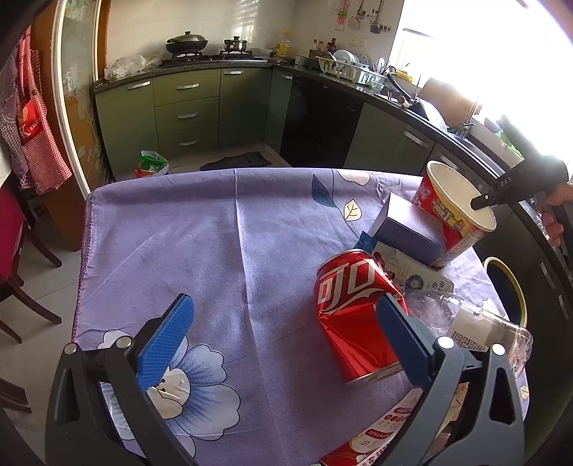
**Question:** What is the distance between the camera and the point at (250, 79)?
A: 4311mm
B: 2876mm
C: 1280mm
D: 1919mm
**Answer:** C

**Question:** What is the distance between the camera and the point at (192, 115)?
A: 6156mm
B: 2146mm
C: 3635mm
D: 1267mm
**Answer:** D

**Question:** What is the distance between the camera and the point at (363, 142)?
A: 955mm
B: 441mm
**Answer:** A

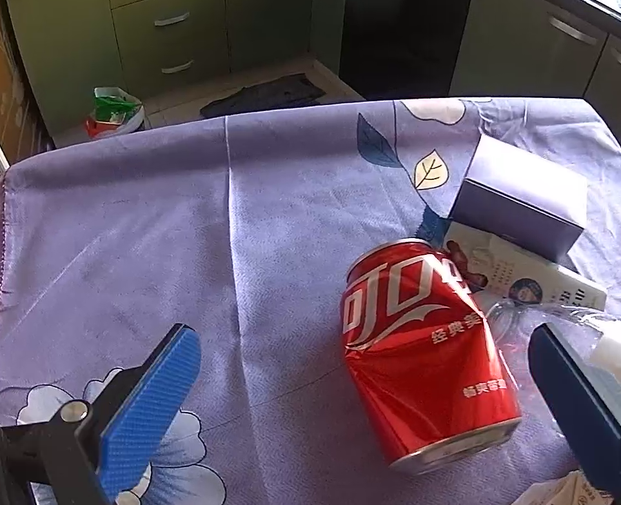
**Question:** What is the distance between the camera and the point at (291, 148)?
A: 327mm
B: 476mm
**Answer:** A

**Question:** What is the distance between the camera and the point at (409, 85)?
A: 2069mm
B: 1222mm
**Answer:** B

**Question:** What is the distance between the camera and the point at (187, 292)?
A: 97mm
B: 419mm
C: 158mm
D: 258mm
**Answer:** D

